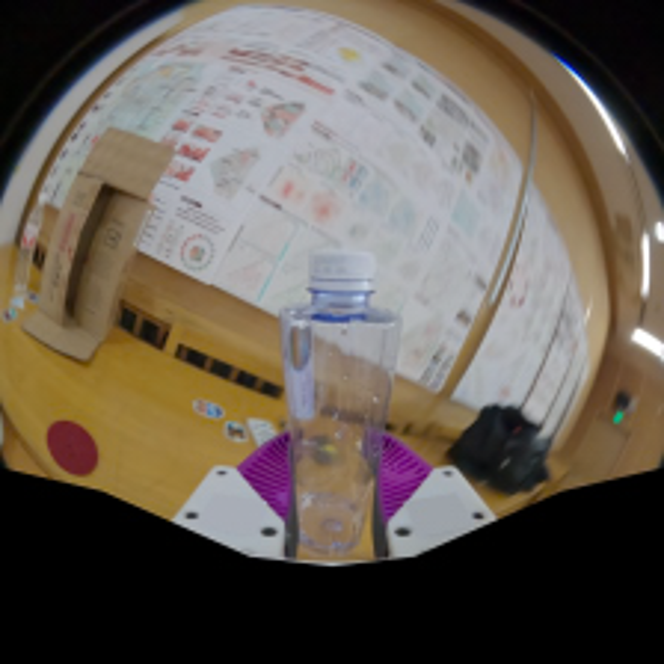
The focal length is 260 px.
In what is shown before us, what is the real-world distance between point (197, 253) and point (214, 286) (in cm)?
9.0

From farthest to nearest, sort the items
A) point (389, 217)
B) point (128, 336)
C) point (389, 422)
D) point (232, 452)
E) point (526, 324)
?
point (526, 324), point (389, 422), point (389, 217), point (128, 336), point (232, 452)

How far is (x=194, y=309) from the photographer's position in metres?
0.575

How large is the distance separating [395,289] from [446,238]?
0.252m

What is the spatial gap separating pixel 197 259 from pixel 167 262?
7.7 centimetres

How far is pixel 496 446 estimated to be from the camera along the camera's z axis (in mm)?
662

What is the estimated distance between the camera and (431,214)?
696 millimetres

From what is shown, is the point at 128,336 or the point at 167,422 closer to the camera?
the point at 167,422

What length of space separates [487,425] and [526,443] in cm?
17.5

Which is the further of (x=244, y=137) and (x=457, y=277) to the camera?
(x=457, y=277)

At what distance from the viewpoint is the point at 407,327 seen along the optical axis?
2.521 feet

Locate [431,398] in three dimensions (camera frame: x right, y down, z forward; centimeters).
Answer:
(37.4, 25.6, 91.1)

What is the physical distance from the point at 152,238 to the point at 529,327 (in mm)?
1595

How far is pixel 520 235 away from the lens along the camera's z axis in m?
0.874

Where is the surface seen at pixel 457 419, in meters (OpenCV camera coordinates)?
(0.561, 0.395, 1.016)

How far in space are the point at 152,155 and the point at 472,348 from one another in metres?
1.134

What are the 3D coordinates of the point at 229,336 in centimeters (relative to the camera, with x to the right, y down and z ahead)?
(-25.8, 1.3, 61.9)

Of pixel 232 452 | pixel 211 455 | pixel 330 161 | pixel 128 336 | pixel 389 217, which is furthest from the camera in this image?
pixel 389 217

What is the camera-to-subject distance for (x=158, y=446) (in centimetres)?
27.8

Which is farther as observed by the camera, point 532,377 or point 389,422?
point 532,377

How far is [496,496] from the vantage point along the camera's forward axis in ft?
2.039

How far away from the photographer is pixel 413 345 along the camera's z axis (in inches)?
31.35

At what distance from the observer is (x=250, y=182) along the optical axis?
51.9cm
